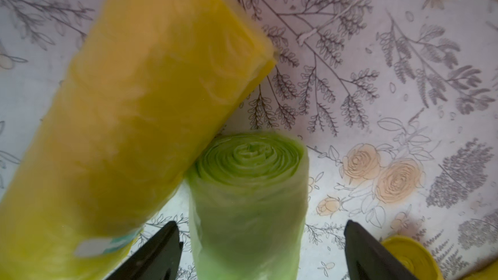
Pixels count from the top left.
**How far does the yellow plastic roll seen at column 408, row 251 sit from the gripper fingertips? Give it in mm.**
~133 mm.

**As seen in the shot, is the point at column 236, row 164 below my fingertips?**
No.

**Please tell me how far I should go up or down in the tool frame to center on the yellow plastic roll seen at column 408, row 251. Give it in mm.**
66 mm down.

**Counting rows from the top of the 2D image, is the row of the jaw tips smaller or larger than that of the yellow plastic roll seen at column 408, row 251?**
Smaller.

